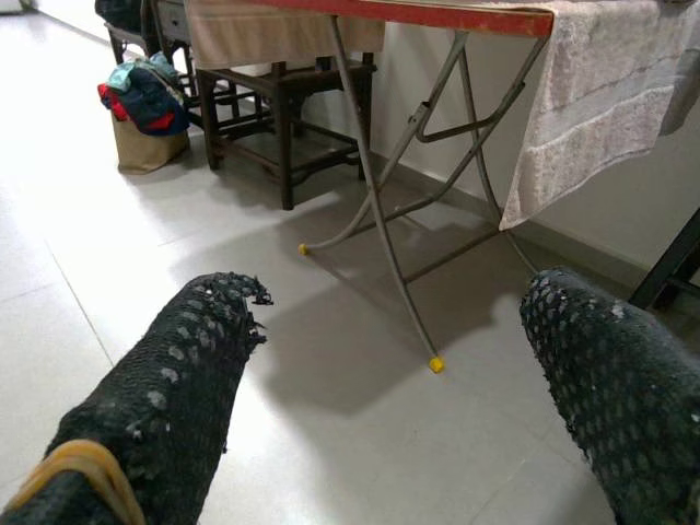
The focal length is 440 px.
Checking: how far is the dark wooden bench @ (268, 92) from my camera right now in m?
1.294 m
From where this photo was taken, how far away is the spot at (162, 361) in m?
0.066 m
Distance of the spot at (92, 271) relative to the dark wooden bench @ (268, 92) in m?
0.705 m
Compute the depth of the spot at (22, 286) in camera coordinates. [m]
1.179 m
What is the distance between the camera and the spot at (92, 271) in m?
1.235 m
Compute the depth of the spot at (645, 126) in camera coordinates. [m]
0.683 m
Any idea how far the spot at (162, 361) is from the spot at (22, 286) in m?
1.397 m
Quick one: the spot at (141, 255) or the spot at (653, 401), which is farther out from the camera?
the spot at (141, 255)
